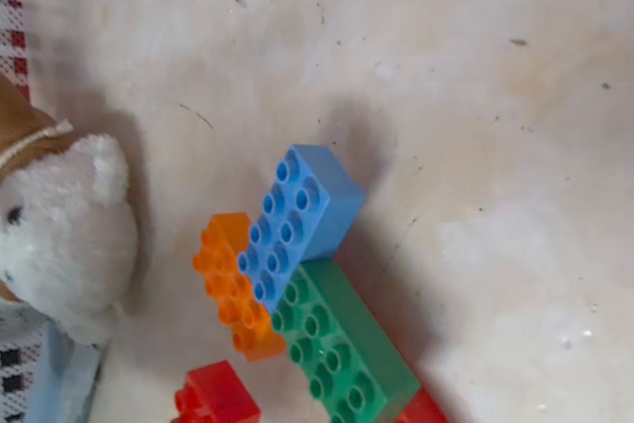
Between the green studded oblong brick at column 364, row 384 and the blue studded oblong brick at column 311, row 203, how far is it, in cm? Format: JSON -> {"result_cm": 6.6}
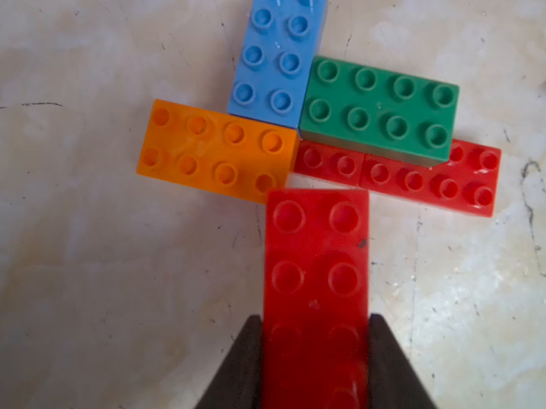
Between the orange brick at column 213, row 152 and the green brick at column 383, row 113, how far is it, in cm? Format: JSON -> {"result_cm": 7.3}
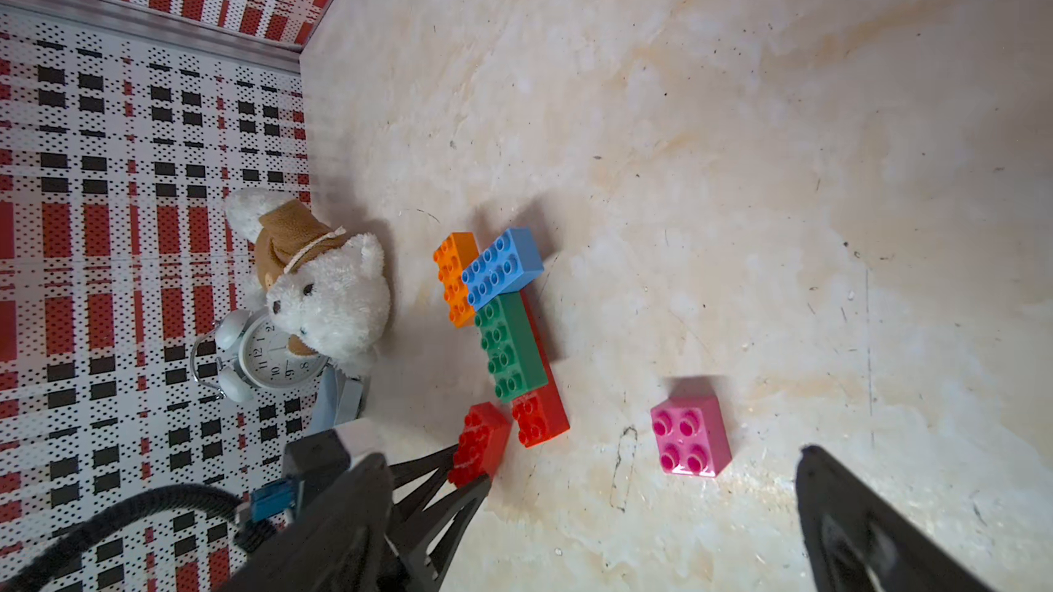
Between the green studded oblong brick at column 501, row 319 and the pink square brick at column 686, row 419, how far is it, in cm? Format: JSON -> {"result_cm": 13.7}
